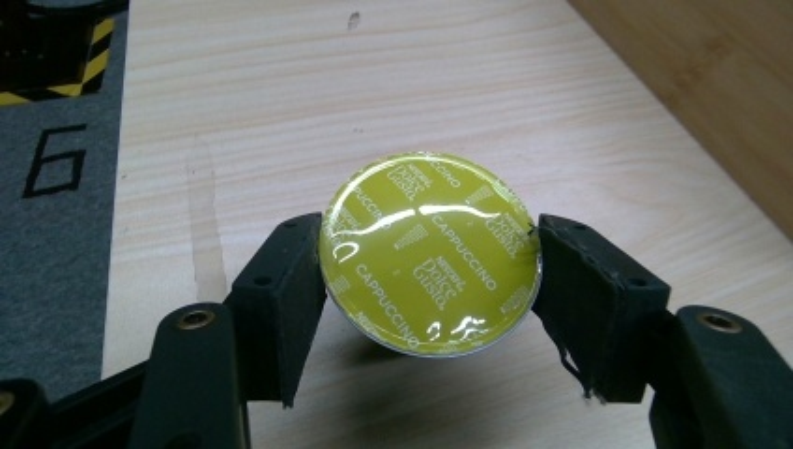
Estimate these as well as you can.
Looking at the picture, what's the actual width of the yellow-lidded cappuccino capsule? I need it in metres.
0.047 meters
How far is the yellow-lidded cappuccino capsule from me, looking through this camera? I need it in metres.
0.087 meters
